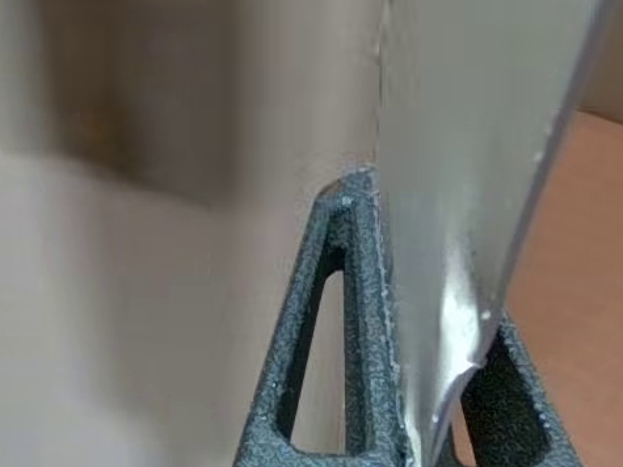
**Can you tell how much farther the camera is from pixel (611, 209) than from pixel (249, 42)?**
547 mm, approximately.

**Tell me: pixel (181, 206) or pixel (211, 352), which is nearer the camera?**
pixel (181, 206)

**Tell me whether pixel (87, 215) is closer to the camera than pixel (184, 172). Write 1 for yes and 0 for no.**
0

